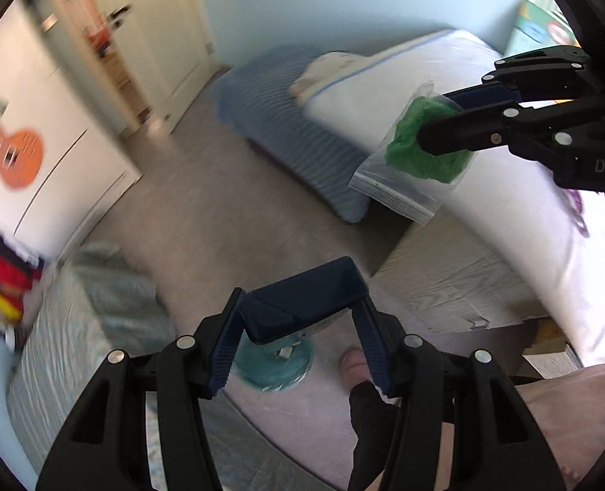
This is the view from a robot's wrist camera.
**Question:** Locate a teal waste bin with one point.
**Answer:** column 275, row 365

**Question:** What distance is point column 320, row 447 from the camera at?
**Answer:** about 70.8 cm

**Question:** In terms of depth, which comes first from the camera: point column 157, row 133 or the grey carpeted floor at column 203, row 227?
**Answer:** the grey carpeted floor at column 203, row 227

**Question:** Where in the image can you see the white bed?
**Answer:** column 511, row 211

